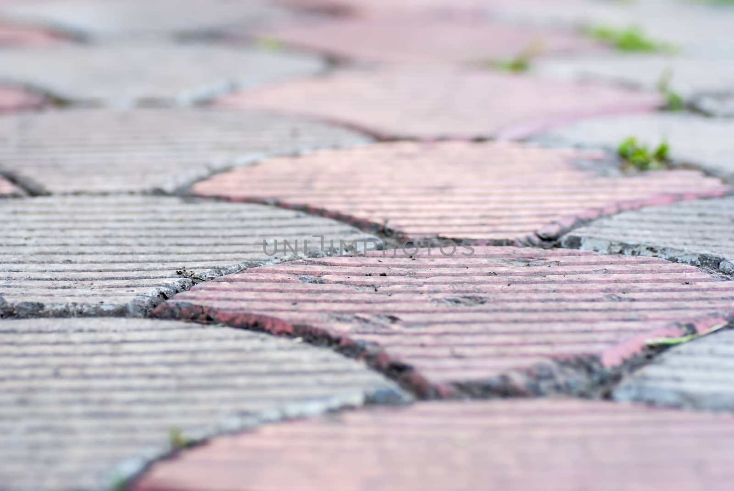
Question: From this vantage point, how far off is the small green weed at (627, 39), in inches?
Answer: 28.0 in

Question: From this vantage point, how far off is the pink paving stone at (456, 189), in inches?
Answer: 17.1 in

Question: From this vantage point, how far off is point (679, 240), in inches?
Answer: 15.4 in

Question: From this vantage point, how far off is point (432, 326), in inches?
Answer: 13.4 in

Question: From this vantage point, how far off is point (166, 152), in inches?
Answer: 18.7 in

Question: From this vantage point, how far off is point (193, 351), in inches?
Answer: 13.1 in

